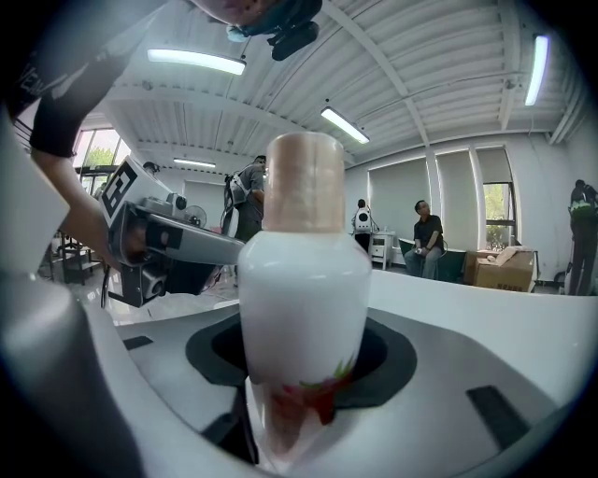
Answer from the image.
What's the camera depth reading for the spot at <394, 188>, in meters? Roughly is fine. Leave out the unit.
3.3

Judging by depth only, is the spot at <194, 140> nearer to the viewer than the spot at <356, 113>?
No

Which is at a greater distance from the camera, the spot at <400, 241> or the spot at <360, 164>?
spot at <360, 164>

